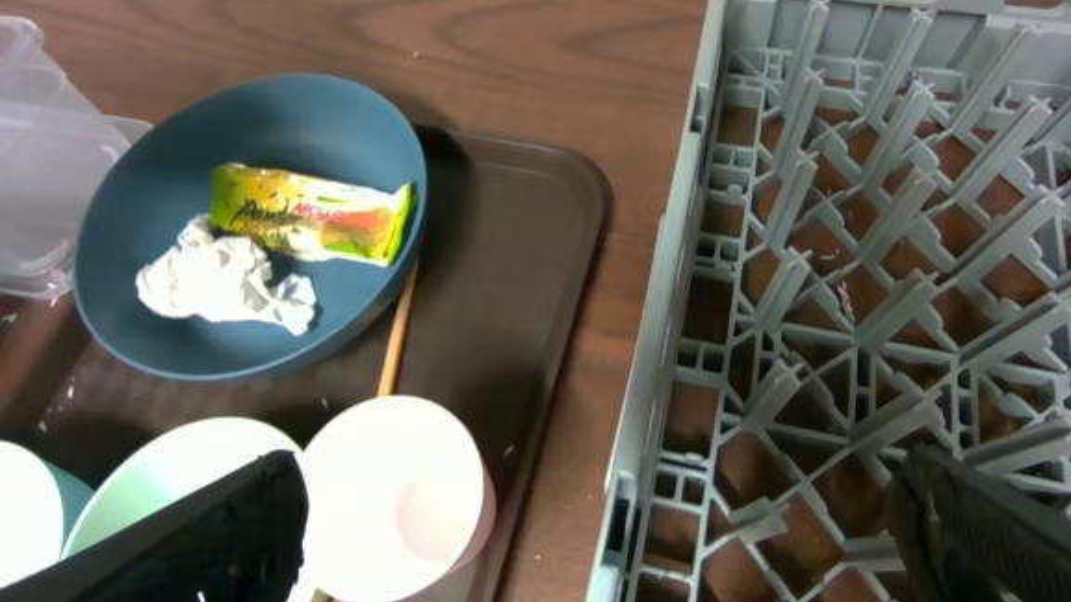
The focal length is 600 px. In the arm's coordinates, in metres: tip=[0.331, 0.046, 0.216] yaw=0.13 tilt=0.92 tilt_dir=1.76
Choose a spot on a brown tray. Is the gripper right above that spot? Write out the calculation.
Brown tray: at (516, 209)
Going straight down, the gripper lands at: (616, 557)
Gap right in the image ≈ -0.064 m
Gap up in the image ≈ 0.209 m
Image right, in the arm's axes = (cos(yaw), sin(yaw)) = (cos(0.13), sin(0.13)) = (0.992, 0.130)
Image up, in the arm's axes = (-sin(yaw), cos(yaw)) = (-0.130, 0.992)
Move = gap right × image right + gap up × image up = -0.064 × (0.992, 0.130) + 0.209 × (-0.130, 0.992) = (-0.091, 0.199) m
Target = tip + move = (0.331, 0.046) + (-0.091, 0.199) = (0.240, 0.245) m
Distance to move = √((-0.091)² + 0.199²) = 0.219 m
Lined up (within 0.02 m)? 0.219 ≥ 0.02, so no
